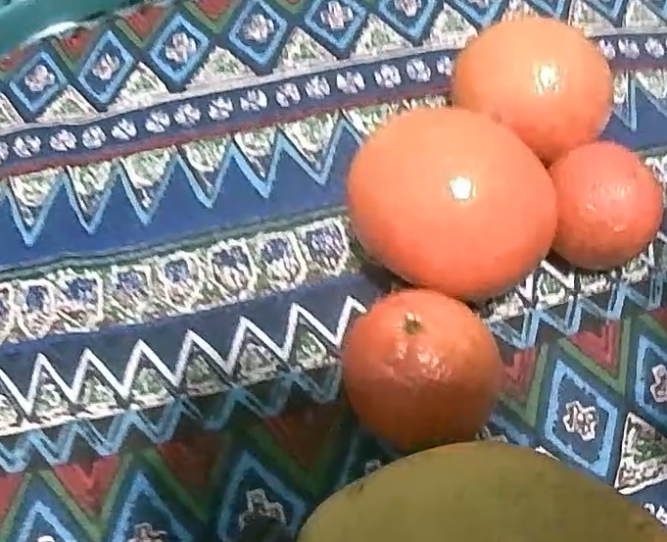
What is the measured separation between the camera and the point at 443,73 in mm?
263

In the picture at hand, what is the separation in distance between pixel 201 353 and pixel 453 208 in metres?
0.095

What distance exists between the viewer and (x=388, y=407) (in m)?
0.157

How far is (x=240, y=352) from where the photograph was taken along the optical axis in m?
0.199

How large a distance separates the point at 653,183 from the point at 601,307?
5.1cm

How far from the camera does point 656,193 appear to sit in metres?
0.189

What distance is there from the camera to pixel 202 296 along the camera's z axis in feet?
0.688

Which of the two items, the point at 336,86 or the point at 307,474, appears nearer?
the point at 307,474

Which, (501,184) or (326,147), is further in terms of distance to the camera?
(326,147)

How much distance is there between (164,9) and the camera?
27.5cm

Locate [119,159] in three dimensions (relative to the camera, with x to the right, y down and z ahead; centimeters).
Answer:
(-9.1, -4.8, 24.0)

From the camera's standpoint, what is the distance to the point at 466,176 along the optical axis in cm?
16.7

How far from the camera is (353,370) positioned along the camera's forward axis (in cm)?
16.4

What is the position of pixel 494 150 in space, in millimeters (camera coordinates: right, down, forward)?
(46, -37, 172)

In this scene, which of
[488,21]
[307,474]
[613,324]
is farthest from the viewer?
[488,21]

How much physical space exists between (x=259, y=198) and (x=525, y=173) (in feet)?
0.345

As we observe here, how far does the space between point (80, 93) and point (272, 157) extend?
0.342 ft

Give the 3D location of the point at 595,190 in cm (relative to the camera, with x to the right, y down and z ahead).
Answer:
(8.6, -2.9, 18.7)

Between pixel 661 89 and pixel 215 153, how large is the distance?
21.5 centimetres

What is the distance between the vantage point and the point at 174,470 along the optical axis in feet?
0.575

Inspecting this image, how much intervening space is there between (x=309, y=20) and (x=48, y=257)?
0.157m

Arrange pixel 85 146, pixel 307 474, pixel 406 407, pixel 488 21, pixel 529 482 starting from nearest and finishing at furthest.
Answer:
1. pixel 529 482
2. pixel 406 407
3. pixel 307 474
4. pixel 85 146
5. pixel 488 21

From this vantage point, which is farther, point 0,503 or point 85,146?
point 85,146
